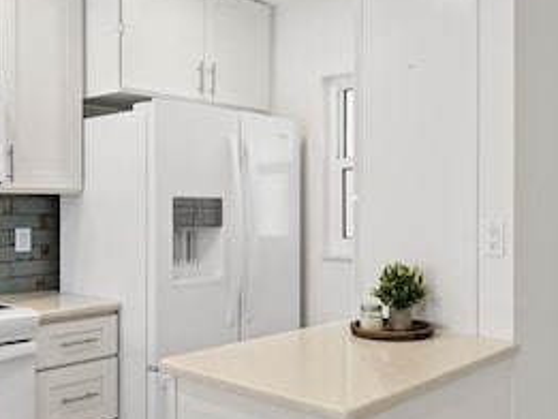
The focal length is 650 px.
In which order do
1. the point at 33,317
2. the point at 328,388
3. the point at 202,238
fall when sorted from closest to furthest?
the point at 328,388, the point at 33,317, the point at 202,238

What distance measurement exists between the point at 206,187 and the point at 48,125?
2.69ft

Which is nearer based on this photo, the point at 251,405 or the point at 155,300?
the point at 251,405

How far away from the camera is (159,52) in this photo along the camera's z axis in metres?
3.35

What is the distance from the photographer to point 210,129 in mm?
3160

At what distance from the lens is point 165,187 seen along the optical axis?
297 cm

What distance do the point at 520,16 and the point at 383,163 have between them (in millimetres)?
689

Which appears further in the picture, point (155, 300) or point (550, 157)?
point (155, 300)

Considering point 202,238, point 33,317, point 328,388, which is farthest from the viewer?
point 202,238

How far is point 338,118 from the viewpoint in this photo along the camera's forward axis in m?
3.66

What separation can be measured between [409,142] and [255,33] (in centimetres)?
177

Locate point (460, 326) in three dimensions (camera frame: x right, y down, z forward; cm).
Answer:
(63, 40, 219)

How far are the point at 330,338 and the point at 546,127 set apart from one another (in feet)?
3.53

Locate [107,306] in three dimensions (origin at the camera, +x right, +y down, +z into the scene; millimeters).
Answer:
(-783, 452, 3073)

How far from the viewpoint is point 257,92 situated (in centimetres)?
385

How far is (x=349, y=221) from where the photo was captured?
3.63 m

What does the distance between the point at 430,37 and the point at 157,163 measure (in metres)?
1.33

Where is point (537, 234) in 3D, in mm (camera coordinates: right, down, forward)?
(906, 87, 2219)

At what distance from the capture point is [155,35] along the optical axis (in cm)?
333

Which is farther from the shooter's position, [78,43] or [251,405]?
[78,43]

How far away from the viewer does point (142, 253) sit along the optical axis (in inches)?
117

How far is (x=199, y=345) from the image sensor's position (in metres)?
3.12

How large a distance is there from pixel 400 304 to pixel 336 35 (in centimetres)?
189
